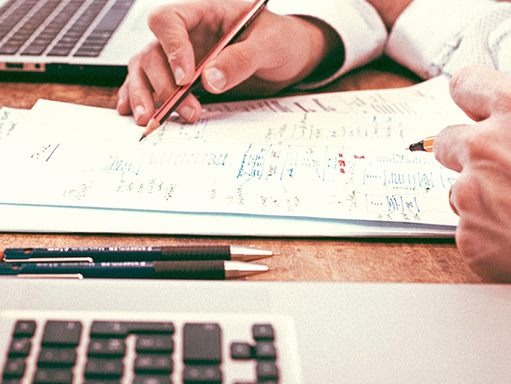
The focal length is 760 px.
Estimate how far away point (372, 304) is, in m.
0.301
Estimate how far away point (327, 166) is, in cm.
38.7
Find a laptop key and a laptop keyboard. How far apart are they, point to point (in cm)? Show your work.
Laptop key: pixel (129, 328), depth ≈ 27.6 cm
Laptop keyboard: pixel (53, 22), depth ≈ 52.2 cm
Offset in the image plane ≈ 17.6 cm
Depth offset = 52.2 − 27.6 = 24.6 cm
Total distance = √(offset in the image plane² + depth offset²) = √(17.6² + 24.6²) = 30.2 cm
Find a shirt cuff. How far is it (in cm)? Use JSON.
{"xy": [335, 15], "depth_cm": 50.0}
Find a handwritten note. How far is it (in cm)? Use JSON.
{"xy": [230, 158], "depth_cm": 39.1}
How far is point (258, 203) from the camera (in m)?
0.359
